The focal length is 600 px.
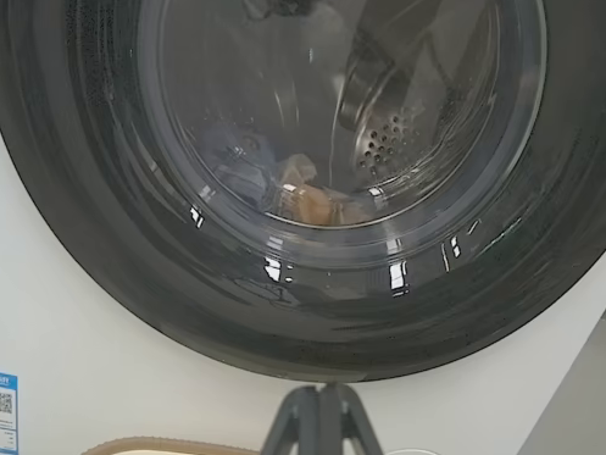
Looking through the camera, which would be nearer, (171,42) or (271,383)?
(171,42)

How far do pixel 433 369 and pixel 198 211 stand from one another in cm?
25.2

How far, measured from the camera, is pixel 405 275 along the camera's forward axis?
0.47m

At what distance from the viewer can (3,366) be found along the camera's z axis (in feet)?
1.67

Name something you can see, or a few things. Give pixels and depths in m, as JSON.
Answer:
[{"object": "clothes", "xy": [307, 201], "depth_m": 0.490}]

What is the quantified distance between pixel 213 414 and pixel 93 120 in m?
0.28

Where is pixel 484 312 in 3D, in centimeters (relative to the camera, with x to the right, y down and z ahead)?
(14.3, 6.7, 45.1)

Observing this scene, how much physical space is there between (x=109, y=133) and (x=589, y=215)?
0.35 meters

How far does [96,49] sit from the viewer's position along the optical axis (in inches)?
16.10

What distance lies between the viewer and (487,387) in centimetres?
53.3

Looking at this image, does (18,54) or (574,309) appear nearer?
(18,54)

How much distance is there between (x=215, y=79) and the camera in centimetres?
45.0

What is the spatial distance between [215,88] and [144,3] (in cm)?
7.3

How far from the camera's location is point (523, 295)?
1.464ft

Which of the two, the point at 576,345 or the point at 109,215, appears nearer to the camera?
the point at 109,215

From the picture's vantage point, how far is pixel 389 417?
1.790 feet

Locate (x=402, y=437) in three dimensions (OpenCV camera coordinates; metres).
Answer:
(0.099, 0.207, 0.558)

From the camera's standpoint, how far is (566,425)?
0.89 meters
